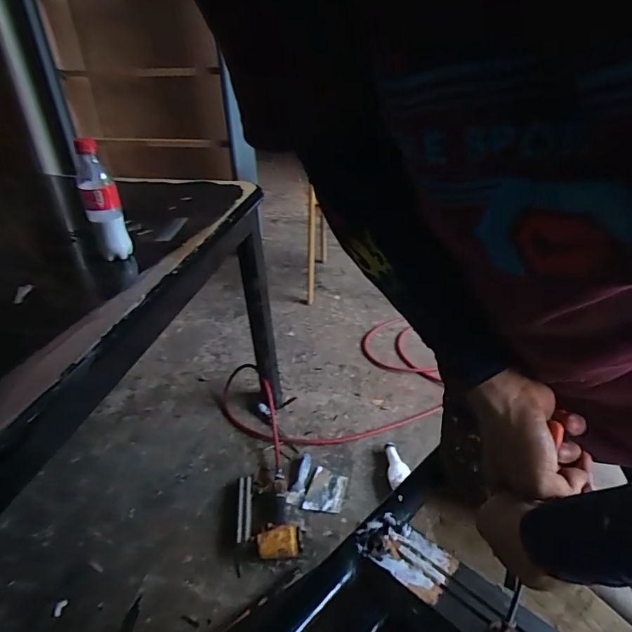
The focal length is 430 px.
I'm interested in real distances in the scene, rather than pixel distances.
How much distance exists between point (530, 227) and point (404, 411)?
132.3cm

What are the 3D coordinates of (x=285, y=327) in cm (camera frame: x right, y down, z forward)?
(-13.1, 5.0, 185.6)

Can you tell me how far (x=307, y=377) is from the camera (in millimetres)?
1606

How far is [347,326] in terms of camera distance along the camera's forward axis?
6.114 ft

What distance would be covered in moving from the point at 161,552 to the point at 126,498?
0.21 meters

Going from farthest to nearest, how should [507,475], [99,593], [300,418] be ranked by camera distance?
[300,418], [99,593], [507,475]

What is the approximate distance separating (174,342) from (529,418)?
161.6 centimetres

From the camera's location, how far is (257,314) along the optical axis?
4.172 feet

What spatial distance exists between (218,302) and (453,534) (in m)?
1.56

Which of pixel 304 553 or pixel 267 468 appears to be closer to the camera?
pixel 304 553

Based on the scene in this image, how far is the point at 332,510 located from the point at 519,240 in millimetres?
1109

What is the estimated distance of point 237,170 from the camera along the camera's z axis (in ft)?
7.12

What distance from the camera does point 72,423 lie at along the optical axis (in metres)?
0.52

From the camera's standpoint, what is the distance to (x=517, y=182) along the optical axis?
17.7cm

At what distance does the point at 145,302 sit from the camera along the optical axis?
0.63 metres

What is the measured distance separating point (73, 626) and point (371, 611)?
854mm

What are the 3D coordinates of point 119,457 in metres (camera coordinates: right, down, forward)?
(-0.595, 0.428, 1.313)

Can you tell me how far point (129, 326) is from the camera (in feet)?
1.97

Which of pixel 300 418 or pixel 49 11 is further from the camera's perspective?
pixel 49 11

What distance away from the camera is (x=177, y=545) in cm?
108.9

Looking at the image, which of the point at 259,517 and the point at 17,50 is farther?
the point at 17,50

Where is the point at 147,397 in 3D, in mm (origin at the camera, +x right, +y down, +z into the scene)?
(-586, 285, 1513)

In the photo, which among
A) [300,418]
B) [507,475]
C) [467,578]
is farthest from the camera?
[300,418]
